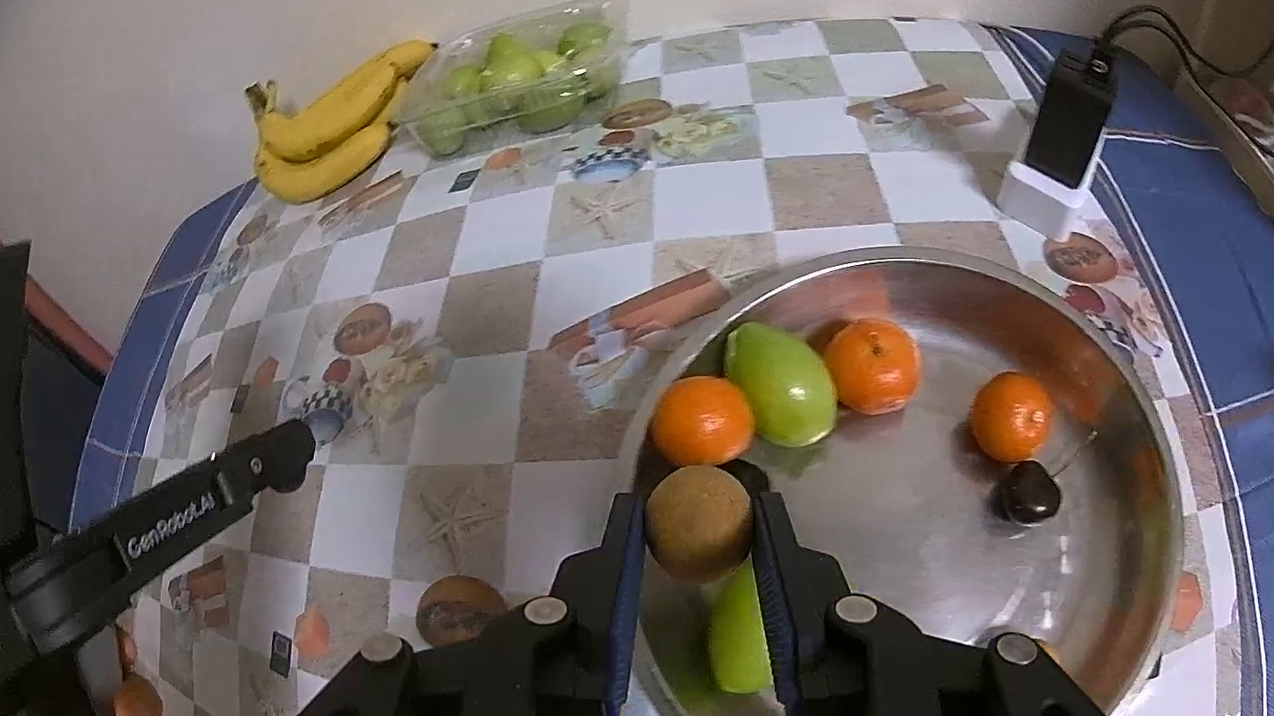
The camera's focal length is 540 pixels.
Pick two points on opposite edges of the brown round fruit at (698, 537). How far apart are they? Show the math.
Real size: about 2.7 cm
Opposite edges: (698, 465), (698, 583)
Size in the image = 583 - 465 = 118 px
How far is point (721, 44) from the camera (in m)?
0.390
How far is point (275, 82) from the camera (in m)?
0.399
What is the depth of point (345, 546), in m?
0.238
